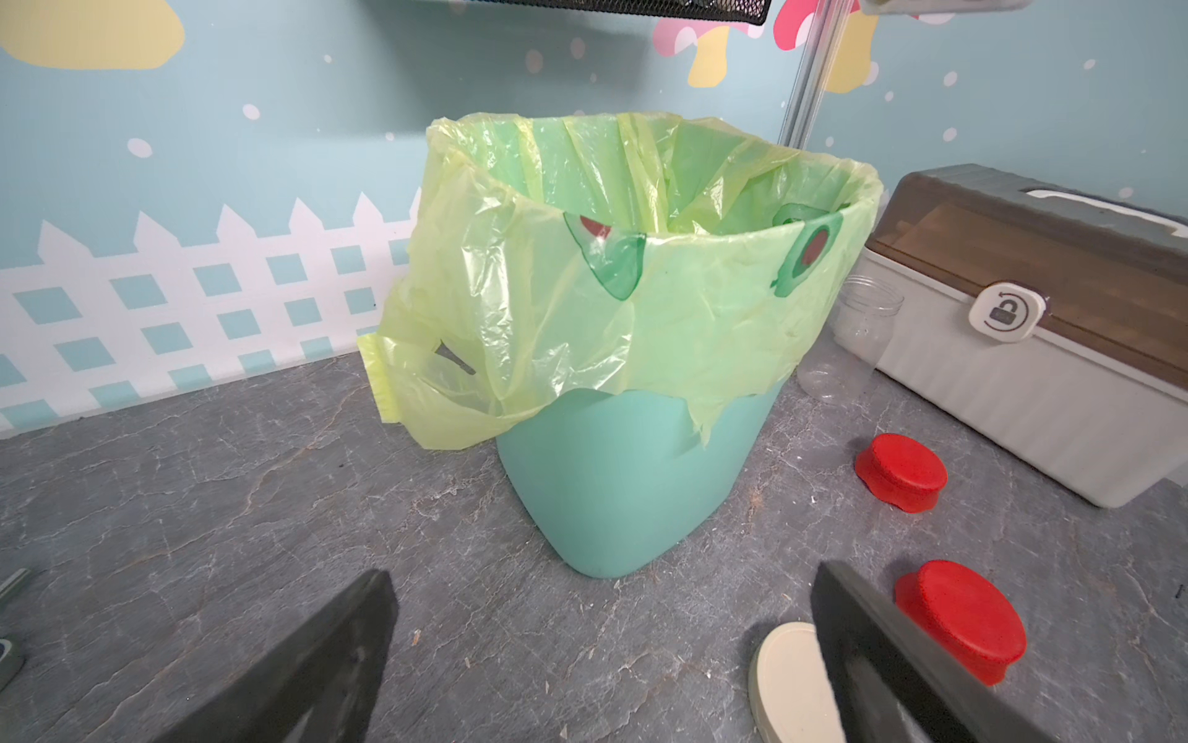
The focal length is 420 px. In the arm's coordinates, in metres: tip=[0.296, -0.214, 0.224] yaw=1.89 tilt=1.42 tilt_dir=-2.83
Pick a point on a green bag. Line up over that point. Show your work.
Green bag: at (633, 251)
Spot straight below the gripper: below the image
Error right in the image ≈ 0.009 m
Error up in the image ≈ 0.084 m
Image right, in the arm's axes = (cos(yaw), sin(yaw)) = (cos(1.89), sin(1.89)) = (-0.314, 0.949)
Image up, in the arm's axes = (-sin(yaw), cos(yaw)) = (-0.949, -0.314)
Move = error right × image right + error up × image up = 0.009 × (-0.314, 0.949) + 0.084 × (-0.949, -0.314) = (-0.083, -0.018) m
Goal = tip + move = (0.296, -0.214) + (-0.083, -0.018) = (0.213, -0.232) m
Length of the move = √((-0.083)² + (-0.018)²) = 0.085 m
Lined up already (within 0.02 m)? 0.085 ≥ 0.02, so no
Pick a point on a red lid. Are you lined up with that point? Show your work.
Red lid: at (967, 607)
Spot straight below the gripper: below the image
Error right in the image ≈ 0.270 m
Error up in the image ≈ 0.092 m
Image right, in the arm's axes = (cos(yaw), sin(yaw)) = (cos(1.89), sin(1.89)) = (-0.314, 0.949)
Image up, in the arm's axes = (-sin(yaw), cos(yaw)) = (-0.949, -0.314)
Move = error right × image right + error up × image up = 0.270 × (-0.314, 0.949) + 0.092 × (-0.949, -0.314) = (-0.172, 0.227) m
Goal = tip + move = (0.296, -0.214) + (-0.172, 0.227) = (0.124, 0.013) m
Length of the move = √((-0.172)² + 0.227²) = 0.285 m
Lined up (within 0.02 m)? 0.285 ≥ 0.02, so no
